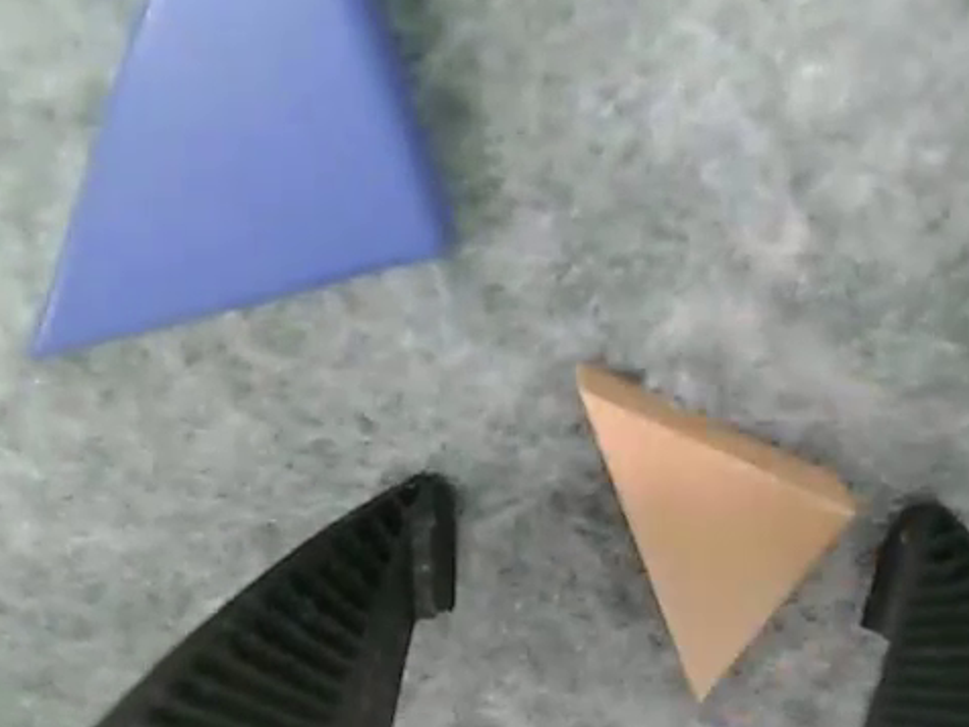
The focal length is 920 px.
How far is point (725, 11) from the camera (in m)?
0.090
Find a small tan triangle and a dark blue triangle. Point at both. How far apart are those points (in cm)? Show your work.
Small tan triangle: at (715, 516), depth ≈ 10.4 cm
Dark blue triangle: at (237, 129), depth ≈ 8.7 cm
Offset in the image plane ≈ 6.3 cm
Depth offset = 10.4 - 8.7 = 1.7 cm
Straight-line distance = sqrt(offset in the image plane^2 + depth offset^2) = sqrt(6.3^2 + 1.7^2) = 6.5 cm
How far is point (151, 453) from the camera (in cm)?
11.5
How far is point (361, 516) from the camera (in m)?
0.106
